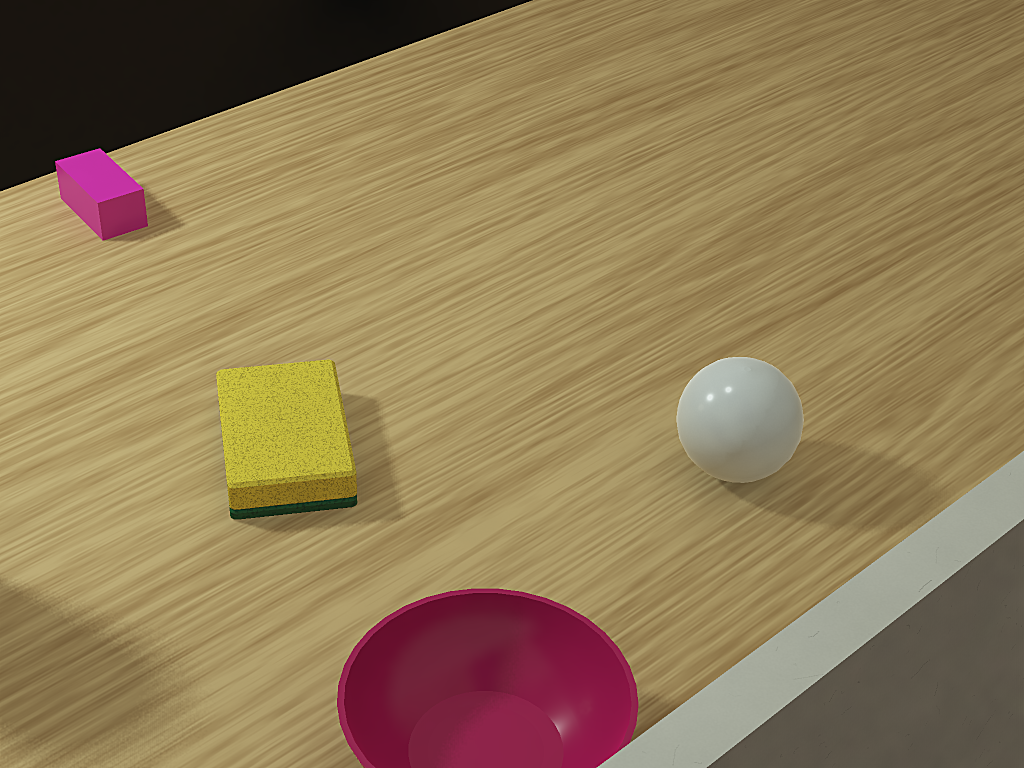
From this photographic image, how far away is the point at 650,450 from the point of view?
2.934 feet

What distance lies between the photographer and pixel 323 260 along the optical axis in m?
1.034

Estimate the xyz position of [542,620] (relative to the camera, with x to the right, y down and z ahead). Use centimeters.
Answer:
(1.4, 10.8, 74.5)

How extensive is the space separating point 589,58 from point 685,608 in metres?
0.601

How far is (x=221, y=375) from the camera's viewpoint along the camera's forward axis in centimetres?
89.5

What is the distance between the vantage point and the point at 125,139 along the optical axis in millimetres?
2438

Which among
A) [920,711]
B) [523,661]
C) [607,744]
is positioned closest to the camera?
[920,711]

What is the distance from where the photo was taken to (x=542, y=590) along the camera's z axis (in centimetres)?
80.5

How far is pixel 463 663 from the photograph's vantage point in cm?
74.8

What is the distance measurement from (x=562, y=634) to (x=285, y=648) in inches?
5.23

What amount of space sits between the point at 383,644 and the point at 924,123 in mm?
677

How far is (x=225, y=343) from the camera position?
96.0 centimetres

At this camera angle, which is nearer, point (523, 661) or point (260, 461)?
point (523, 661)

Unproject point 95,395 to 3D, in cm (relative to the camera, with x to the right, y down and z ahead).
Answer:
(-23.4, 0.6, 91.6)

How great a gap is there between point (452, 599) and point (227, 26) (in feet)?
7.155

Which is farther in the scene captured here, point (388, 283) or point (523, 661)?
point (388, 283)

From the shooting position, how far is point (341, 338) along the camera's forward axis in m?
0.968
